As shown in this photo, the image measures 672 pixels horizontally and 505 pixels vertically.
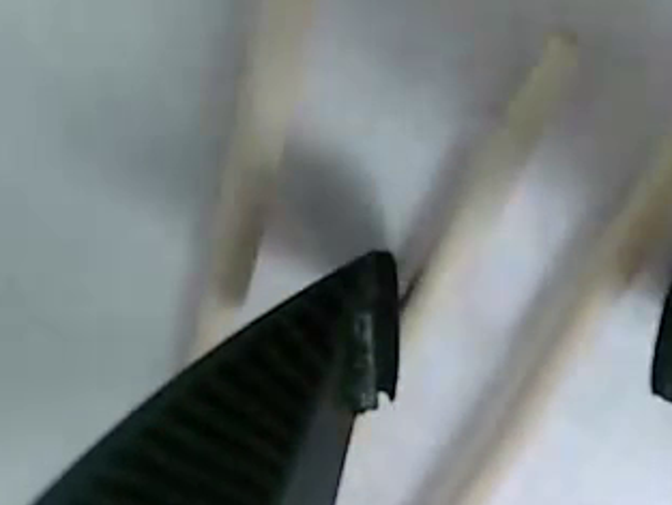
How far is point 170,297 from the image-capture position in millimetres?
136

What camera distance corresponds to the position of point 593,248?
0.405ft

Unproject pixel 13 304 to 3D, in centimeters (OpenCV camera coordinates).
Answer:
(-4.3, 0.7, 13.9)

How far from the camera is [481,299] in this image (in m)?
0.130

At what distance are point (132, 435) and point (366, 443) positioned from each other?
5.5 cm

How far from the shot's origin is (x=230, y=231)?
12.8cm

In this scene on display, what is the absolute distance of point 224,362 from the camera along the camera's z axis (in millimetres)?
110

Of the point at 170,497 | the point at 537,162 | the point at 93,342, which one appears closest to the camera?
the point at 170,497

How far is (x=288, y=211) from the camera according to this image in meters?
0.126

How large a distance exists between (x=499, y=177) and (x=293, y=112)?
27 millimetres

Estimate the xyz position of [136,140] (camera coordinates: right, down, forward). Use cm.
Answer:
(-2.4, -1.4, 12.2)

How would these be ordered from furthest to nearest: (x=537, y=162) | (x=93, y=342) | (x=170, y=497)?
(x=93, y=342) → (x=537, y=162) → (x=170, y=497)

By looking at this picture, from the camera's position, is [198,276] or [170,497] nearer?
[170,497]

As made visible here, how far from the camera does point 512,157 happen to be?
117 mm

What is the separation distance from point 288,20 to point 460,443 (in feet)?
0.228

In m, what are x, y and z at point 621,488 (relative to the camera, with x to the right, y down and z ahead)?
(0.044, 0.036, 0.148)

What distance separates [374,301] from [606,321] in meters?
0.034

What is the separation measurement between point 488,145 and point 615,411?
48mm

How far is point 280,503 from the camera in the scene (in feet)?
0.316

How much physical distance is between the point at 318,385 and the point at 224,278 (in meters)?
0.030

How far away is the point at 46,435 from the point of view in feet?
0.505

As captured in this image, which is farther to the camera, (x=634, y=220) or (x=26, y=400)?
(x=26, y=400)

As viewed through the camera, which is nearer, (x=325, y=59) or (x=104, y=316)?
(x=325, y=59)
